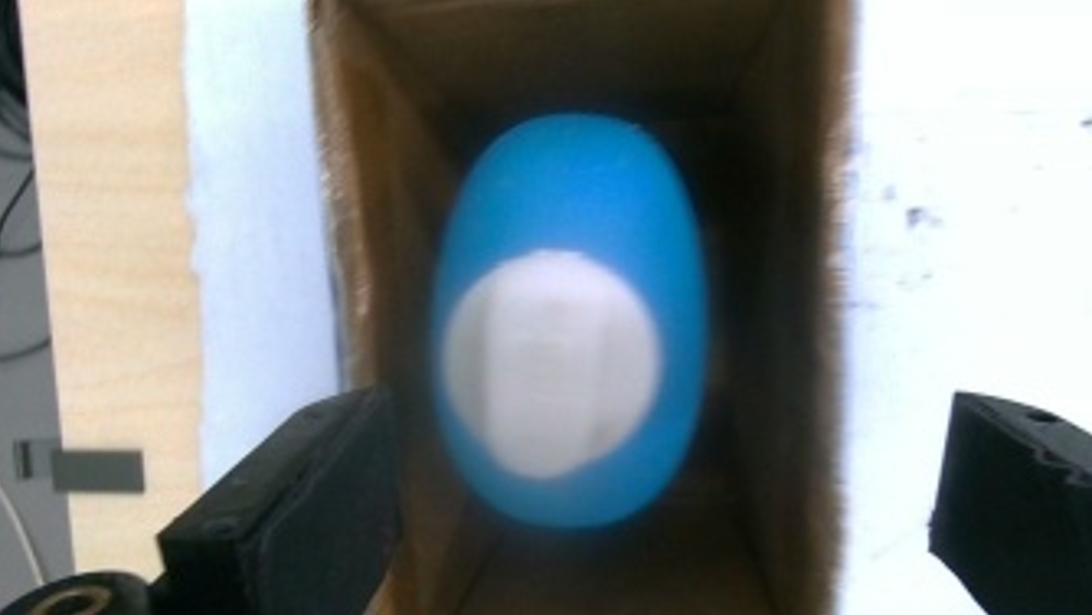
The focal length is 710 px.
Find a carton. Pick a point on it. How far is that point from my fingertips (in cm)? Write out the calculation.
Where the fingertips would meet: pixel (656, 427), depth ~ 11.4 cm
Carton: pixel (658, 613), depth ~ 18.2 cm
Ahead = object depth - fingertip depth = 18.2 - 11.4 = 6.8 cm
Right of the fingertips ~ 0.7 cm
Down from the fingertips ~ 5.2 cm
Total distance = sqrt(ahead**2 + right**2 + down**2) = sqrt(6.8**2 + 0.7**2 + 5.2**2) = 8.6 cm
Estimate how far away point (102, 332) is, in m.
0.331
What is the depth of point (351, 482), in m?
0.084
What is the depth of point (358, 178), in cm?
14.0
